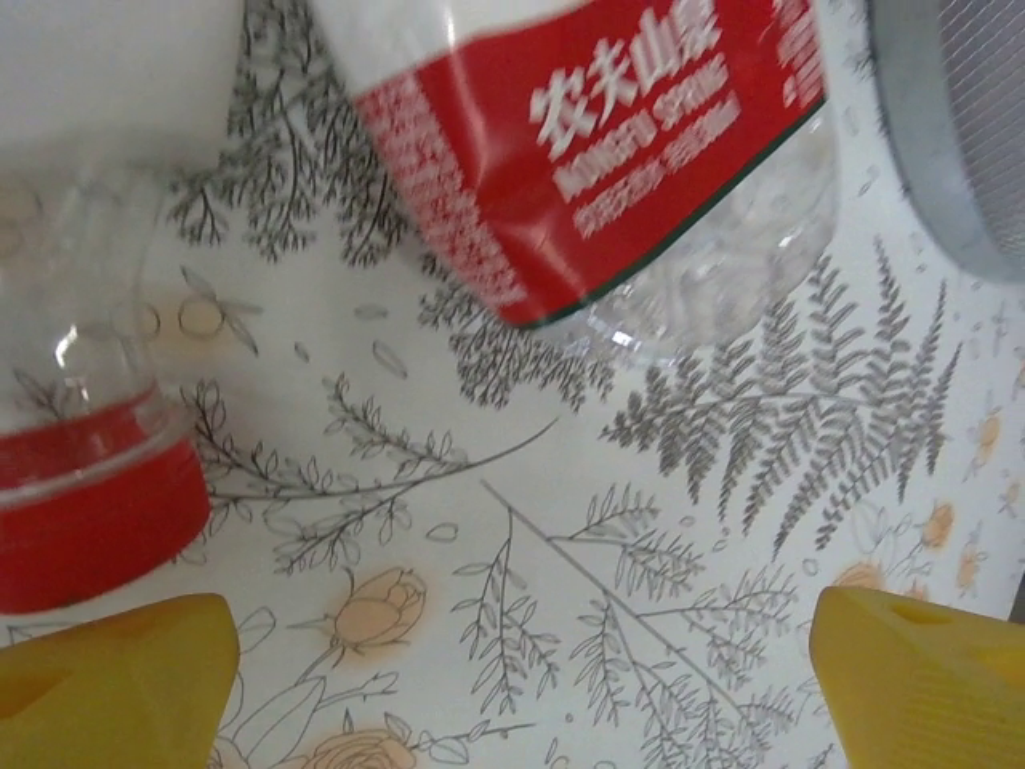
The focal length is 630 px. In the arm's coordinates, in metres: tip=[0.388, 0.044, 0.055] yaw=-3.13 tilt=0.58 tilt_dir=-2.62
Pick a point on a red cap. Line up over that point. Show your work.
Red cap: at (90, 513)
Where the gripper would land: (421, 529)
Error right in the image ≈ -0.053 m
Error up in the image ≈ 0.025 m
Image right, in the arm's axes = (cos(yaw), sin(yaw)) = (cos(-3.13), sin(-3.13)) = (-1.000, -0.012)
Image up, in the arm's axes = (-sin(yaw), cos(yaw)) = (0.012, -1.000)
Move = error right × image right + error up × image up = -0.053 × (-1.000, -0.012) + 0.025 × (0.012, -1.000) = (0.053, -0.024) m
Goal = tip + move = (0.388, 0.044) + (0.053, -0.024) = (0.441, 0.020) m
Distance to move = √(0.053² + (-0.024)²) = 0.058 m
Lined up to begin with (within 0.02 m)? 0.058 ≥ 0.02, so no
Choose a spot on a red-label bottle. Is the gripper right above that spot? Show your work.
Red-label bottle: at (609, 144)
Where the gripper would land: (421, 529)
Error right in the image ≈ 0.014 m
Error up in the image ≈ 0.070 m
Image right, in the arm's axes = (cos(yaw), sin(yaw)) = (cos(-3.13), sin(-3.13)) = (-1.000, -0.012)
Image up, in the arm's axes = (-sin(yaw), cos(yaw)) = (0.012, -1.000)
Move = error right × image right + error up × image up = 0.014 × (-1.000, -0.012) + 0.070 × (0.012, -1.000) = (-0.013, -0.070) m
Goal = tip + move = (0.388, 0.044) + (-0.013, -0.070) = (0.375, -0.026) m
Distance to move = √((-0.013)² + (-0.070)²) = 0.071 m
Lined up (within 0.02 m)? 0.071 ≥ 0.02, so no
